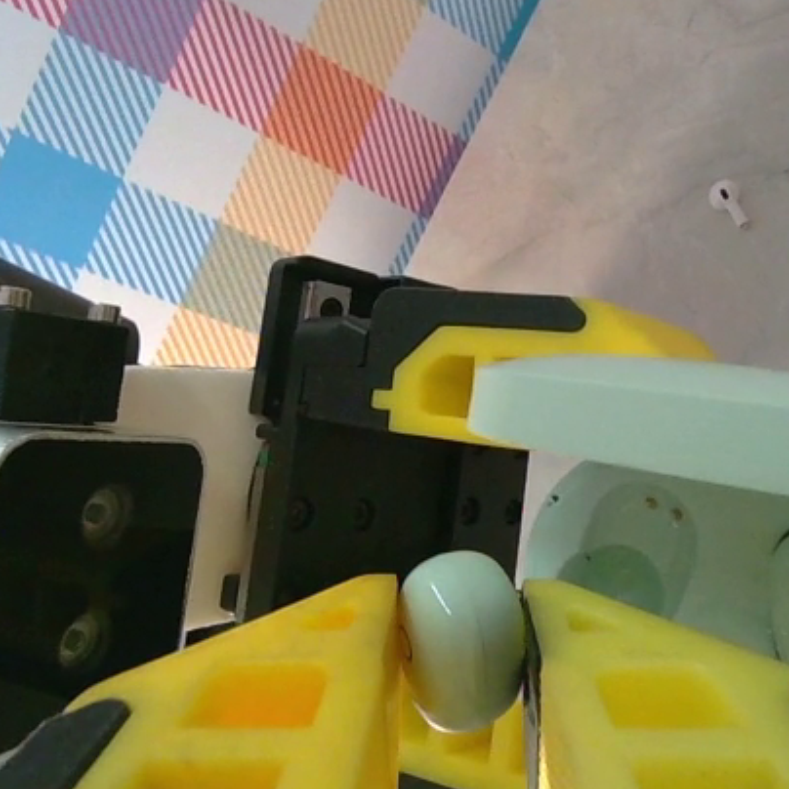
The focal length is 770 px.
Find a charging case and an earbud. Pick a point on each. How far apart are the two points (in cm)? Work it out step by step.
Charging case: pixel (752, 506), depth ≈ 9.8 cm
Earbud: pixel (461, 614), depth ≈ 8.3 cm
Offset across the image ≈ 3.8 cm
Depth offset = 9.8 − 8.3 = 1.5 cm
Distance = √(offset across the image² + depth offset²) = √(3.8² + 1.5²) = 4.1 cm
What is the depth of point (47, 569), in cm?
10.1
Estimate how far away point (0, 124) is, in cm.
60.6
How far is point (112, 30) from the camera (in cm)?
61.8
